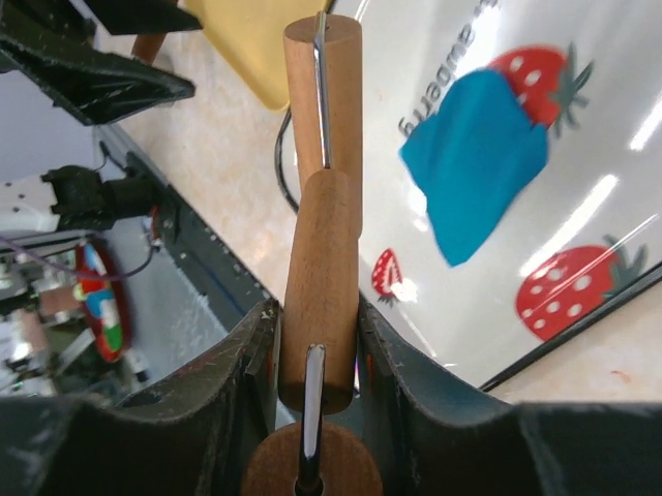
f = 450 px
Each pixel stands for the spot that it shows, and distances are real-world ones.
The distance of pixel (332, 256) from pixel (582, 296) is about 17 cm.
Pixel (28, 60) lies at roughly 27 cm from the camera.
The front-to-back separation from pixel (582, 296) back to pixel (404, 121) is 7 cm.
